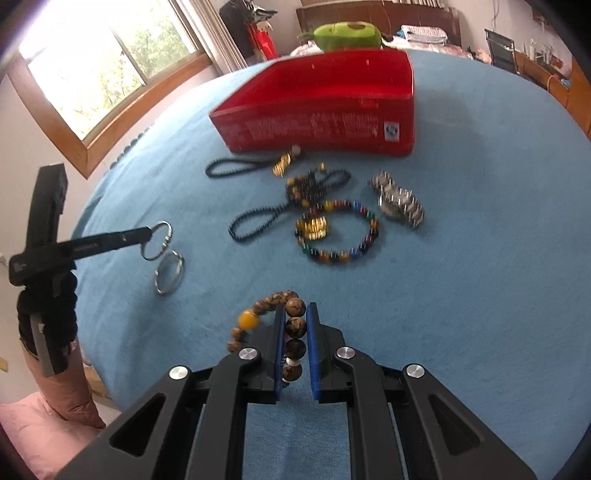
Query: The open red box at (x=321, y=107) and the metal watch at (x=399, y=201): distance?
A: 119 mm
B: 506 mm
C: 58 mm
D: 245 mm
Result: A
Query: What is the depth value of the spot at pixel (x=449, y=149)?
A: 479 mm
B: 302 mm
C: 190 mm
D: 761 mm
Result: C
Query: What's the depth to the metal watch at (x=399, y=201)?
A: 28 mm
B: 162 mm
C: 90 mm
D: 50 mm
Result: B
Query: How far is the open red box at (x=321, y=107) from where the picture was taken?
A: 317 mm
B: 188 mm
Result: B
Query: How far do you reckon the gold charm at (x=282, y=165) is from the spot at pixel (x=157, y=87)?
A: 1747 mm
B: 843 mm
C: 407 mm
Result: A
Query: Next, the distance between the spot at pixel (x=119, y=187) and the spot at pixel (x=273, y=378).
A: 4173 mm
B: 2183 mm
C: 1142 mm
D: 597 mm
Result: D
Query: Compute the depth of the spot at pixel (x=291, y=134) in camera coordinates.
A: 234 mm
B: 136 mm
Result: A
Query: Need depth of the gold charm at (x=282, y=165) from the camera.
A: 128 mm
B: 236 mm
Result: B
